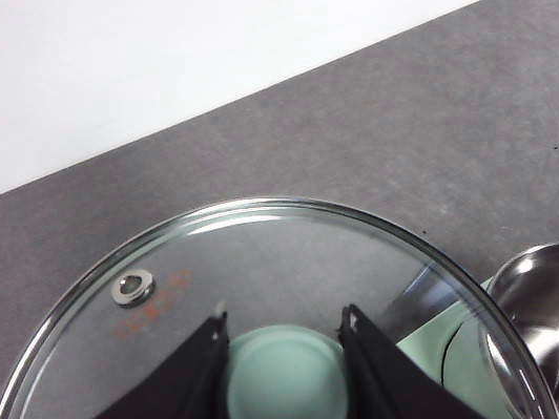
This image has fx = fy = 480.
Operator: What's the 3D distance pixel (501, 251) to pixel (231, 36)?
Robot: 38.0 cm.
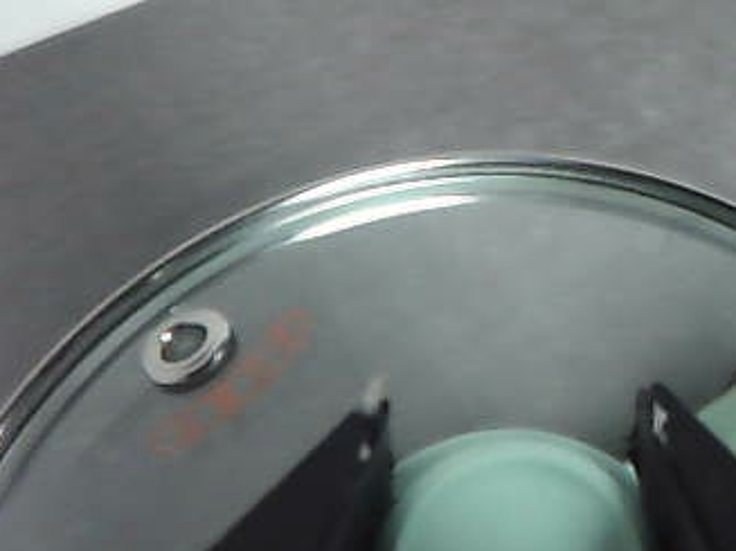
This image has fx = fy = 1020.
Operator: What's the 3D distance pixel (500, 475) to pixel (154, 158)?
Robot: 44.3 cm.
